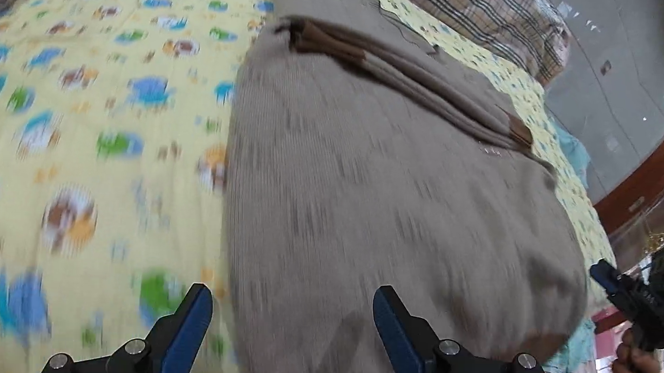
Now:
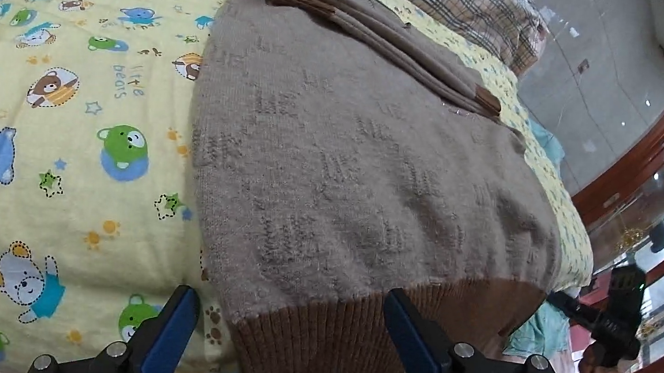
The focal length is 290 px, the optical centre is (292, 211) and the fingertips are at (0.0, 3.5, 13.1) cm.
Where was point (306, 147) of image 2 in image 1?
[345, 272]
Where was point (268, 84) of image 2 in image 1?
[303, 190]
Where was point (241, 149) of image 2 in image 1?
[281, 294]
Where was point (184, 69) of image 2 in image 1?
[209, 176]
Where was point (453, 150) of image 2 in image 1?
[488, 221]
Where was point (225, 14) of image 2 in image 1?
[247, 80]
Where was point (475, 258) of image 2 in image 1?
[500, 336]
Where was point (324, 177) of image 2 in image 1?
[362, 304]
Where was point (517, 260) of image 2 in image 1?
[542, 317]
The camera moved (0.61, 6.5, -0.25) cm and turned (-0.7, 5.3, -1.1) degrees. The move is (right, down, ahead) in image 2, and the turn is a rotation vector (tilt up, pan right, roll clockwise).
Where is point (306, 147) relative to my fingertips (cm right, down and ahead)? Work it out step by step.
In image 1: (345, 272)
Lens distortion: small
Corrected for the turn = (345, 272) rotated by (0.7, -5.3, 1.1) degrees = (316, 268)
Shift in y = 268 - 147 = 121 px
Pixels from centre = 268 - 211 = 57 px
Depth = (focal length * move down - pixels from centre * move ahead) / shift = (290 * 6.5 - 57 * (-0.25)) / 121 = (1885 - (-14.25)) / 121 = 1899.25 / 121 = 15.7 cm
Right of the camera = (x - centre x) * depth / focal length = (306 - 292) * 15.7 / 290 = 0.8 cm
Down from the camera = (y - centre y) * depth / focal length = (147 - 211) * 15.7 / 290 = -3.5 cm
From the fingertips = (right, down, depth) - fingertips = (0.8, -3.5, 15.7) - (0.0, 3.5, 13.1) = (0.8, -7.0, 2.6) cm
Between the fingers? no
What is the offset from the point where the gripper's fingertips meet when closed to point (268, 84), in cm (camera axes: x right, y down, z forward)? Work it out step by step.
In image 1: (303, 190)
Lens distortion: too large to triangulate
Depth: about 16.9 cm
Right of the camera: about -1.5 cm
Down from the camera: about -8.0 cm
From the fingertips = (right, down, depth) - fingertips = (-1.5, -8.0, 16.9) - (0.0, 3.5, 13.1) = (-1.5, -11.5, 3.8) cm
Between the fingers? no
